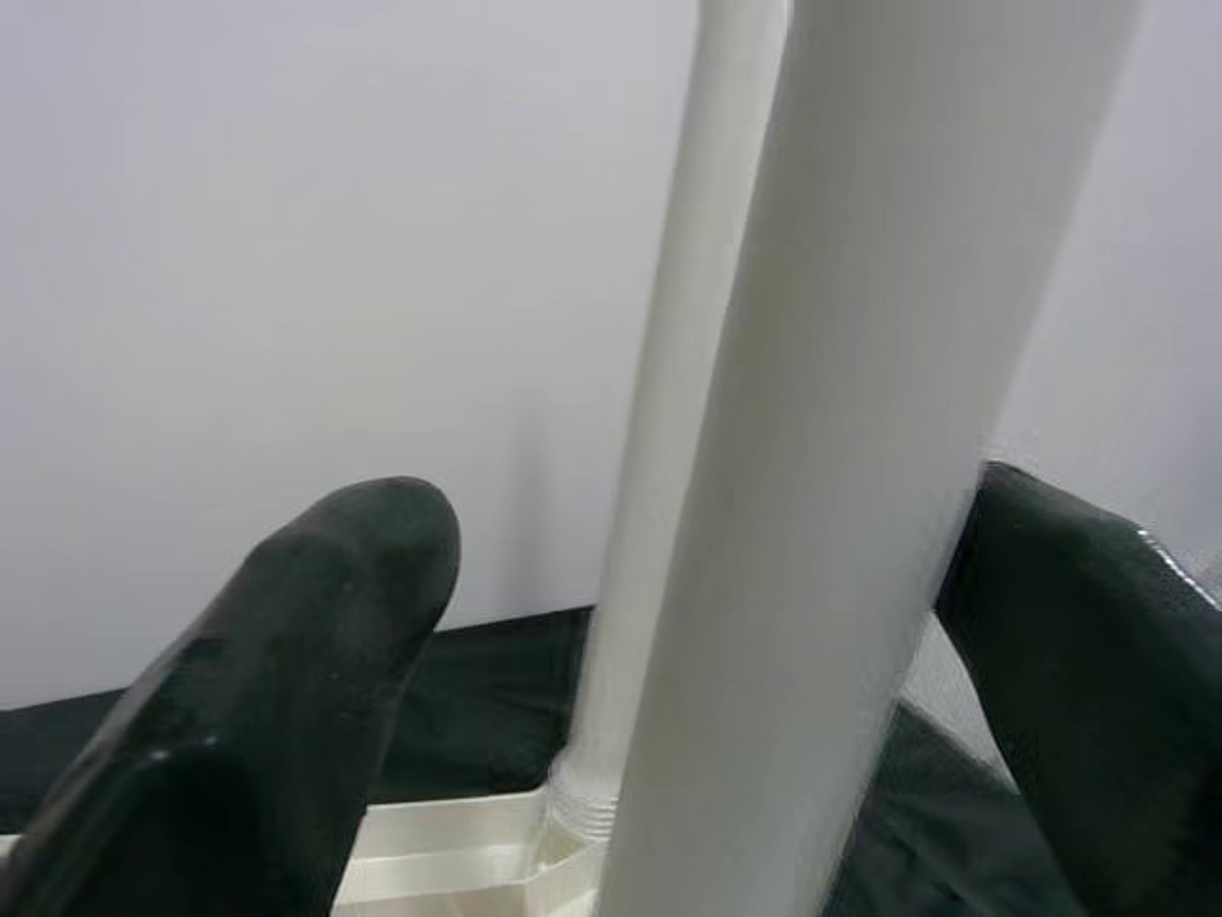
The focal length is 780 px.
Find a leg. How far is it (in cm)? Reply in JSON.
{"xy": [860, 480], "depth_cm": 7.3}
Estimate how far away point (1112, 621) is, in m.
0.064
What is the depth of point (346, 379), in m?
0.455
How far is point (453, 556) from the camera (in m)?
0.091
